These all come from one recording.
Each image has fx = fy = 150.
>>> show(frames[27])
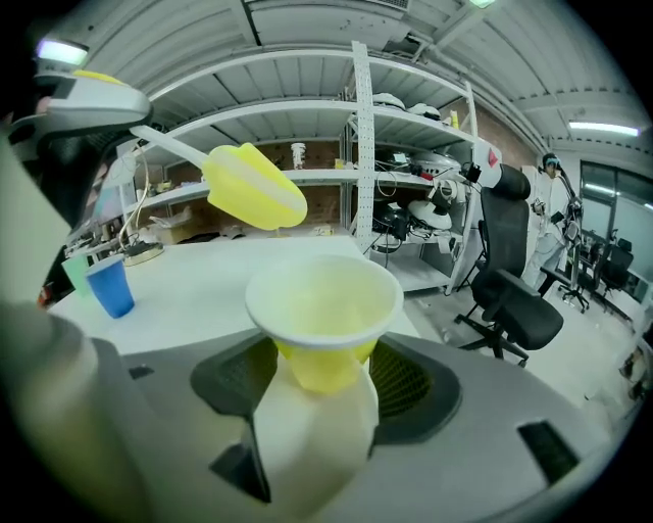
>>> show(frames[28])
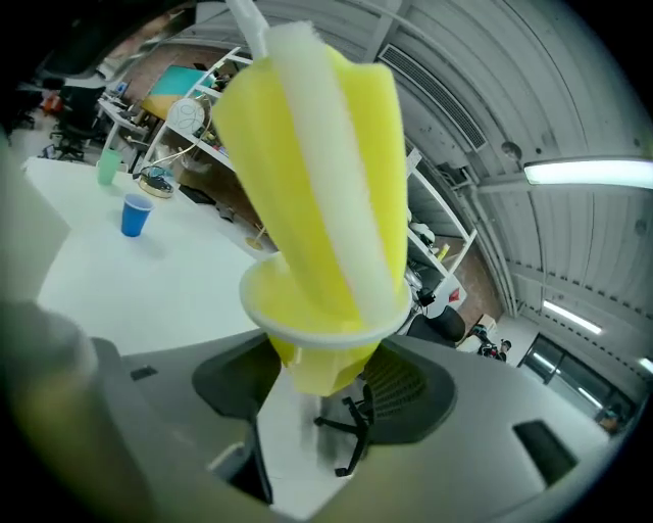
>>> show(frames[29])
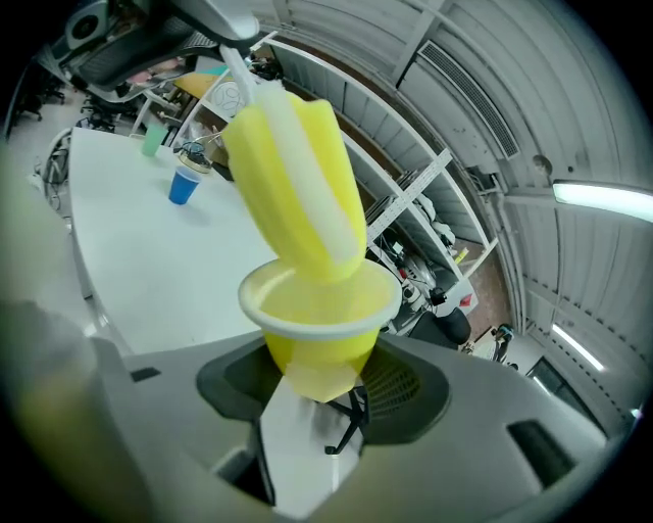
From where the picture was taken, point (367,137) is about 144.1 cm away.
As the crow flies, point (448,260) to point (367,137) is 153.9 cm.
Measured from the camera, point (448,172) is 152.3 cm away.
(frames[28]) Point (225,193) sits 156.8 cm from the camera.
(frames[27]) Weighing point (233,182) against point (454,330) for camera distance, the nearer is point (233,182).
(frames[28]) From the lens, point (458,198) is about 164.7 cm away.
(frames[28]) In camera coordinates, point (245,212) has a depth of 165.5 cm.
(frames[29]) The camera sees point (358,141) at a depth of 150.2 cm.
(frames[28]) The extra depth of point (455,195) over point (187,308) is 144.8 cm.
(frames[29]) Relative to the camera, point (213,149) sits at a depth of 106.3 cm.
